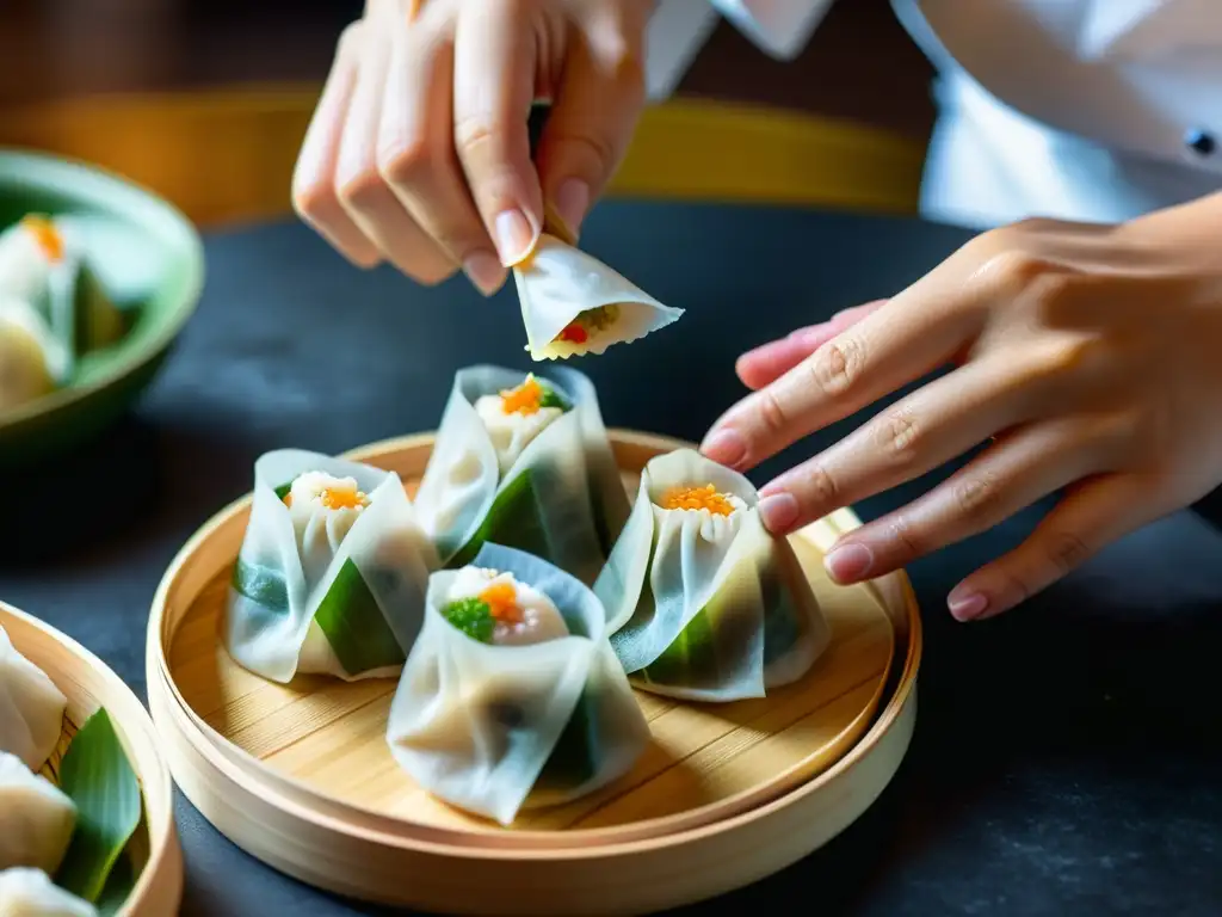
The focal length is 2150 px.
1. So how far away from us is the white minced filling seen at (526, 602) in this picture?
Approximately 598 mm.
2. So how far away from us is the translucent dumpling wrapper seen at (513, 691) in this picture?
Approximately 580 mm.
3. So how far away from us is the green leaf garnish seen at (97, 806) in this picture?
Approximately 545 mm.
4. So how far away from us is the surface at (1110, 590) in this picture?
Approximately 668 mm.
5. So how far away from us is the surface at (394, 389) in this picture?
Approximately 779 mm.
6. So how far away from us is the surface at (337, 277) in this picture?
Approximately 865 mm.
